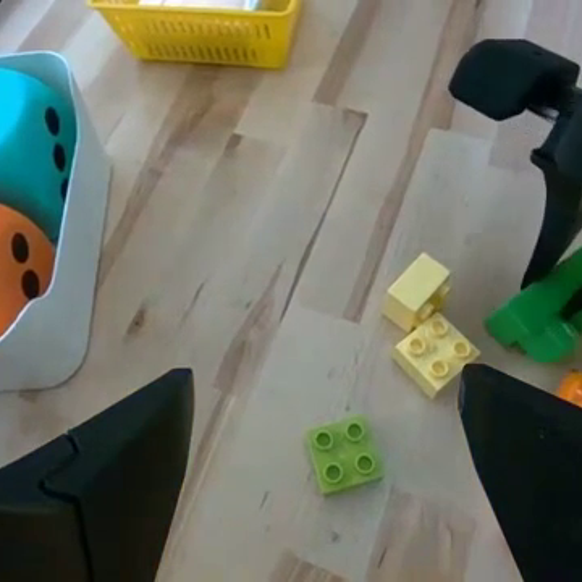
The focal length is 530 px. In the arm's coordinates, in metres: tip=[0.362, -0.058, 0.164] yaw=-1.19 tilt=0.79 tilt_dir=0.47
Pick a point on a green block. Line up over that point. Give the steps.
Green block: pixel (345, 455)
Where the gripper would land: (332, 475)
Gap right in the picture: about 0.006 m
Gap up in the picture: about 0.010 m
Picture right, in the arm's axes = (cos(yaw), sin(yaw)) = (cos(-1.19), sin(-1.19)) = (0.372, -0.928)
Picture up, in the arm's axes = (-sin(yaw), cos(yaw)) = (0.928, 0.372)
Move = gap right * picture right + gap up * picture up = 0.006 * (0.372, -0.928) + 0.010 * (0.928, 0.372) = (0.012, -0.002) m
Goal = tip + move = (0.362, -0.058) + (0.012, -0.002) = (0.374, -0.060) m
Length of the move = sqrt(0.012^2 + (-0.002)^2) = 0.012 m
Lined up before moving (within 0.02 m)? 0.012 < 0.02, so yes
